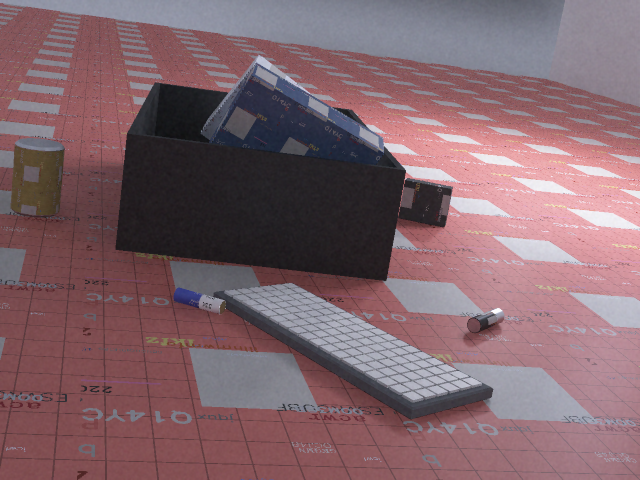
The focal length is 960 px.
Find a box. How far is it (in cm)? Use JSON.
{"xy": [425, 202], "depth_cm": 182.1}
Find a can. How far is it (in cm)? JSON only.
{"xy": [37, 177], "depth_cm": 145.4}
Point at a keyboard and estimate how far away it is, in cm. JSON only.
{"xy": [356, 350], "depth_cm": 109.7}
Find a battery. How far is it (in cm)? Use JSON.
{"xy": [485, 320], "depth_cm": 127.0}
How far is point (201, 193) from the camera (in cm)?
136.8
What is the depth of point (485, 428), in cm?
98.8
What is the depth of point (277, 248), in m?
1.402
